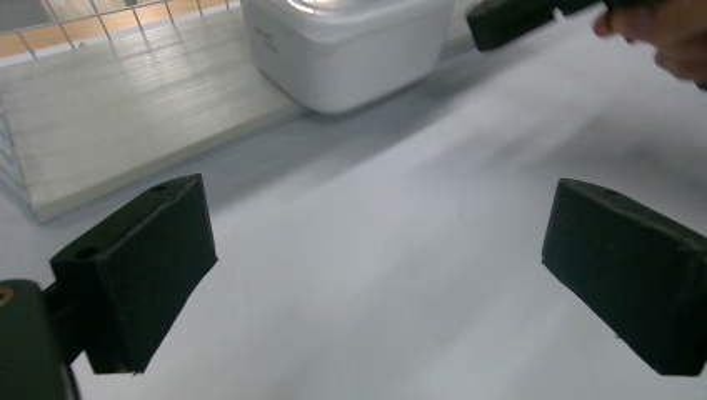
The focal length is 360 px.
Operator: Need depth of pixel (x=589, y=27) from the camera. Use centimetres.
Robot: Somewhere near 35.6 centimetres.
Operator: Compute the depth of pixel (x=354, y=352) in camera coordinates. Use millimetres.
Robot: It's about 155 millimetres away.
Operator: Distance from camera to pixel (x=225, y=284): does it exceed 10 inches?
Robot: No.
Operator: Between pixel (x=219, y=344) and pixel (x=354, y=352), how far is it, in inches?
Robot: That's roughly 2.3 inches.
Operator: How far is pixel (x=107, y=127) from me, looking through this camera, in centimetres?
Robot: It's about 21.9 centimetres away.
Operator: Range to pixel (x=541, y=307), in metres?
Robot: About 0.170 metres from the camera.
